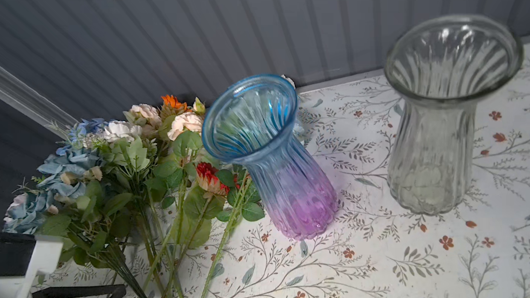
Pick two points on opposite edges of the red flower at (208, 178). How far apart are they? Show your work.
Actual size ~ 6.2 cm
Opposite edges: (199, 163), (218, 194)
Size in pixels = sqrt((218 - 199)**2 + (194 - 163)**2) = 36 px
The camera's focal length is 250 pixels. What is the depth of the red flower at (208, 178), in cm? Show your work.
Depth = focal length * actual size / size in pixels = 250 * 6.2 / 36 = 43.1 cm
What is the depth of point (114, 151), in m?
0.476
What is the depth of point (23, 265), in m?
0.227
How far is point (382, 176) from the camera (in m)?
0.408
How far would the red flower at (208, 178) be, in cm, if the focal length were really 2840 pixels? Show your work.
Depth = focal length * actual size / size in pixels = 2840 * 6.2 / 36 = 489.1 cm
